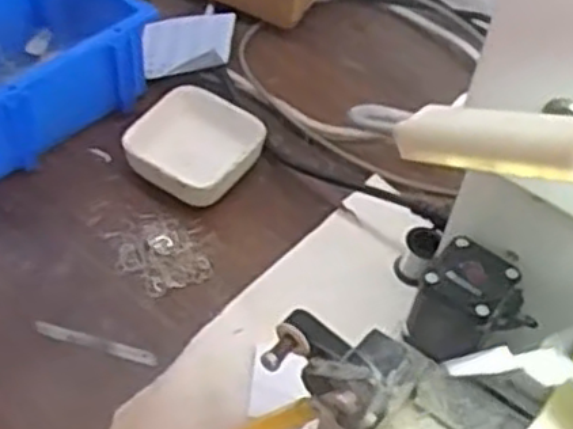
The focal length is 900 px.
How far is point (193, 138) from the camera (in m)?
0.656
